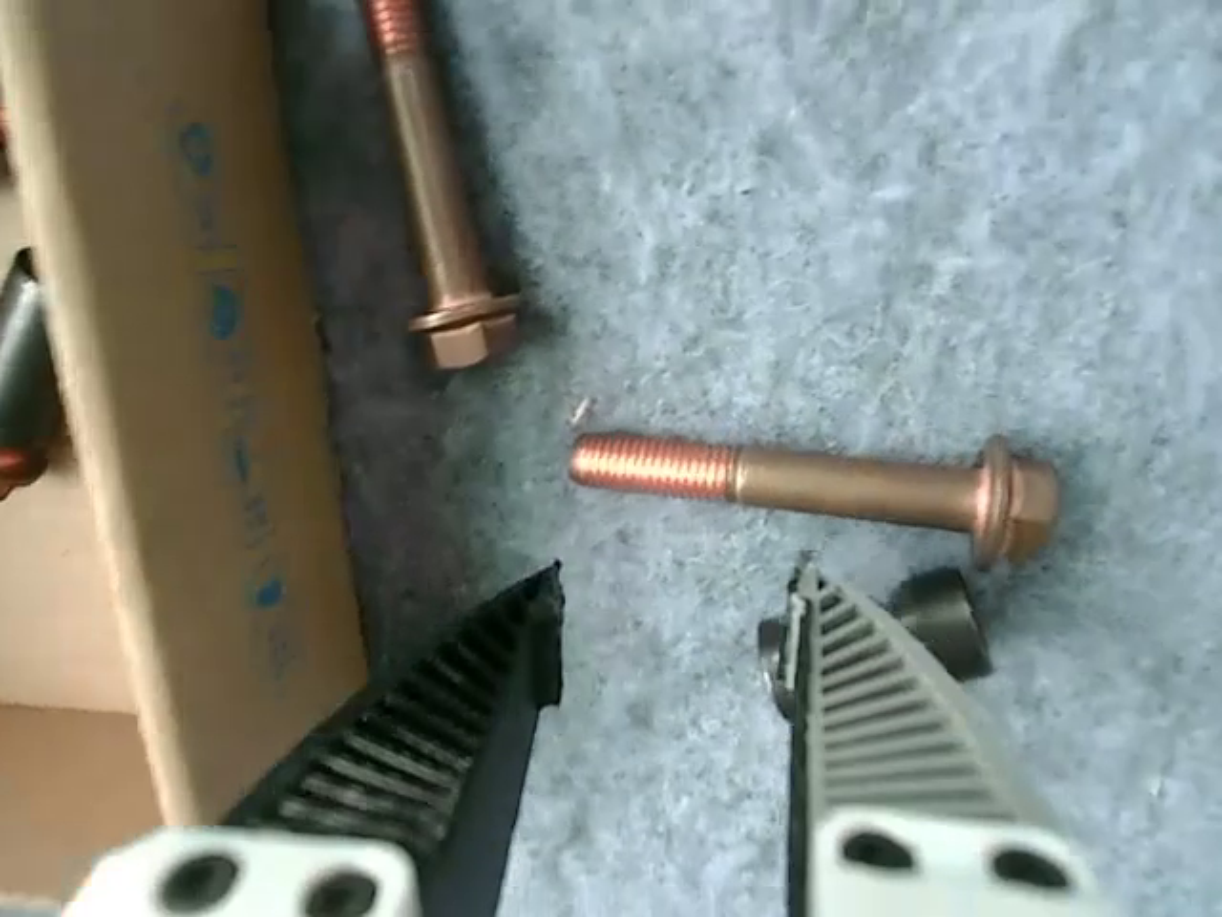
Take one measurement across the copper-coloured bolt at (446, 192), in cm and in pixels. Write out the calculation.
Real size ~ 4.6 cm
Edge pixels: (430, 62), (469, 365)
Apparent size = sqrt((469 - 430)**2 + (365 - 62)**2) = 305 px
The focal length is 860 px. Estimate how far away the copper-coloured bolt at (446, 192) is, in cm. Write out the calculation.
Depth = focal length * real size / apparent size = 860 * 4.6 / 305 = 13.0 cm
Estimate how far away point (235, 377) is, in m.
0.131
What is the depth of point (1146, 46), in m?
0.114
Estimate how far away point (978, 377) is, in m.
0.132
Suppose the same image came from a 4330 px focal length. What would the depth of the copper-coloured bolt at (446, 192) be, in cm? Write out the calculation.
Depth = focal length * real size / apparent size = 4330 * 4.6 / 305 = 65.3 cm
